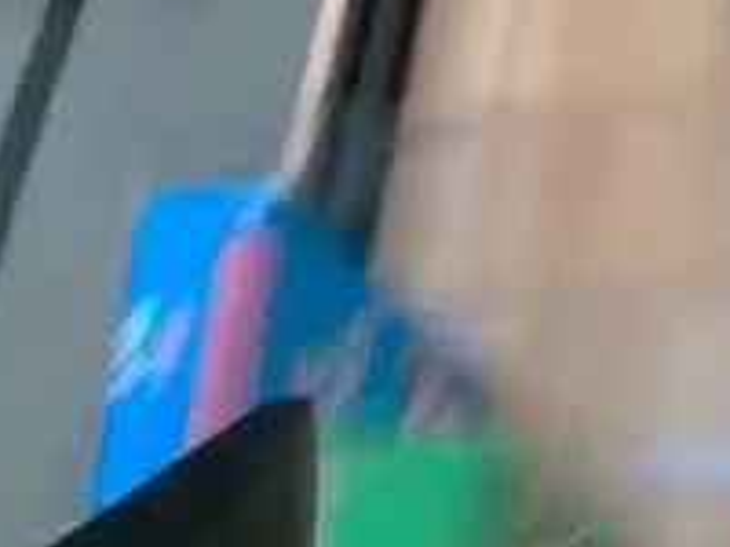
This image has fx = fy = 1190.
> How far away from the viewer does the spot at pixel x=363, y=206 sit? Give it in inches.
14.6 in
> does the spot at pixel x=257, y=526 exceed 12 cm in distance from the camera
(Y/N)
N
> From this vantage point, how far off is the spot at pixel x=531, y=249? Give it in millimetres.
345 mm
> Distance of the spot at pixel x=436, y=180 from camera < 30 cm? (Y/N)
N
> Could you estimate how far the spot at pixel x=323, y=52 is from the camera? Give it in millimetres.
386 mm
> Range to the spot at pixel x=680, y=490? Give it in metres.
0.301 m
